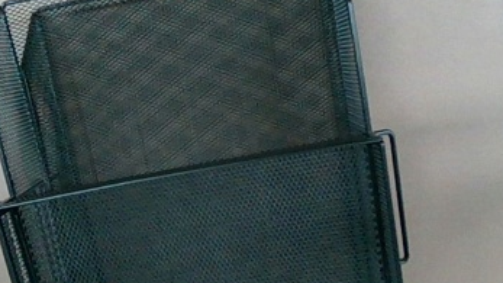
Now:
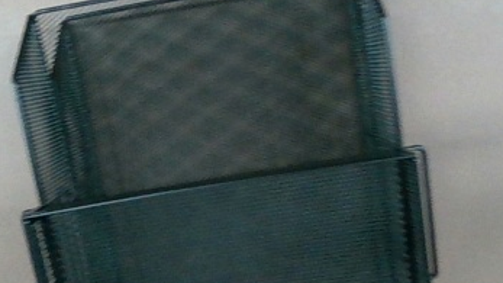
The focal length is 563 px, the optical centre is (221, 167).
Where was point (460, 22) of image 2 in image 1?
[431, 6]
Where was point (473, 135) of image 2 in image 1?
[445, 119]
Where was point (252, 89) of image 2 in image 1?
[225, 77]
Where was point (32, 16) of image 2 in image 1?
[1, 7]
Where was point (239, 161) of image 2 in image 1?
[214, 149]
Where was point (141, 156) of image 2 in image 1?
[115, 145]
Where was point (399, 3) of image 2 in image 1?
out of view
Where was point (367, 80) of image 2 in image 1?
[337, 66]
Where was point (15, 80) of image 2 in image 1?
out of view
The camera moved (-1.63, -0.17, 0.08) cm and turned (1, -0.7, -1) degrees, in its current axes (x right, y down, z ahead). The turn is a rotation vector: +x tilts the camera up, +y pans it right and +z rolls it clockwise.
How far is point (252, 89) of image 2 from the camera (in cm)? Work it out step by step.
Match in image 1: (225, 77)
Lens distortion: small
Corrected for the turn = (225, 77) rotated by (-1, 0.7, 1) degrees = (233, 87)
Shift in x = 233 - 252 = -19 px
Pixels from centre = 233 - 221 = 12 px
Depth = (focal length * move right - pixels from centre * move ahead) / shift = (563 * (-1.63) - 12 * 0.08) / (-19) = (-917.69 - 0.96) / (-19) = -918.65 / (-19) = 48.4 cm
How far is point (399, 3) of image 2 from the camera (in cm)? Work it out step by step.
Match in image 1: out of view, so can't triangulate
Depth by eye ≈ 46.7 cm
